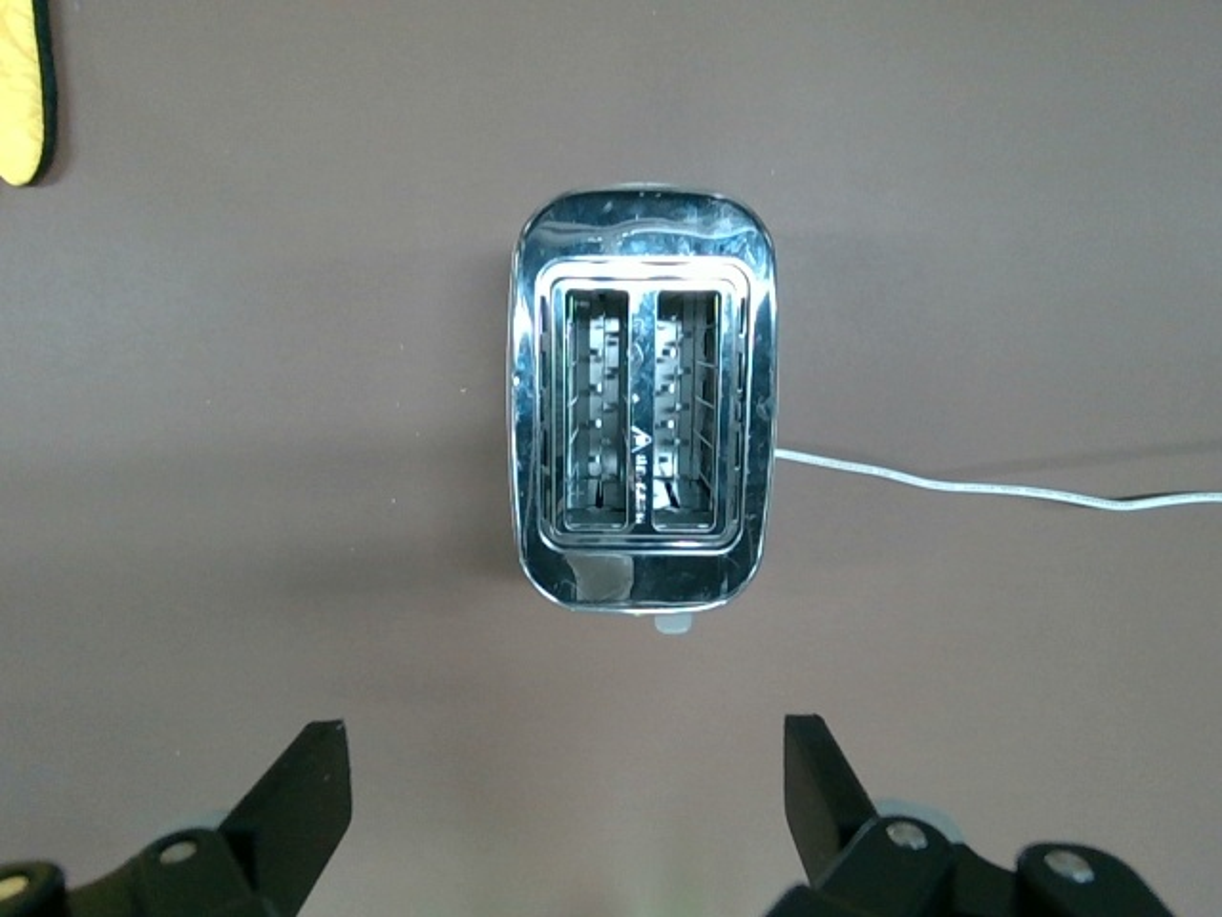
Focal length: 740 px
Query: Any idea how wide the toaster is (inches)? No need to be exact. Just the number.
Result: 6
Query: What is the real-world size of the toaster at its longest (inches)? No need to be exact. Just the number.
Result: 10
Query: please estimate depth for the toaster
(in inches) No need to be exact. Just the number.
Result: 17
